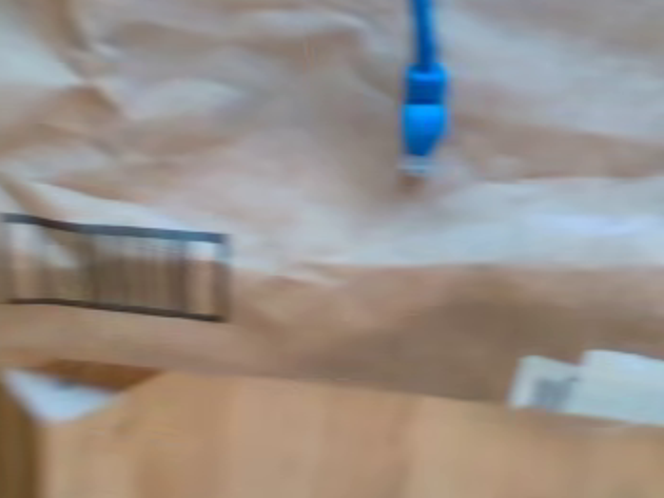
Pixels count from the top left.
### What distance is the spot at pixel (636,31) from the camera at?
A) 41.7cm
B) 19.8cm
A

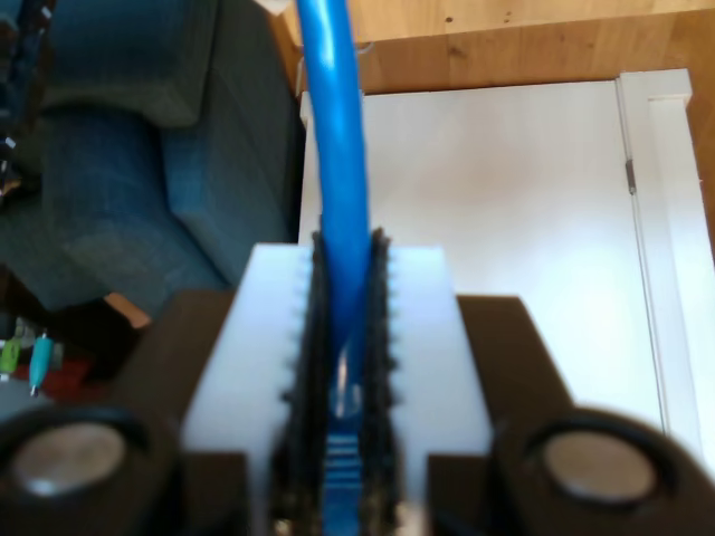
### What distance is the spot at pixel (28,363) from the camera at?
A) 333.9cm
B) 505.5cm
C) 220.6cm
C

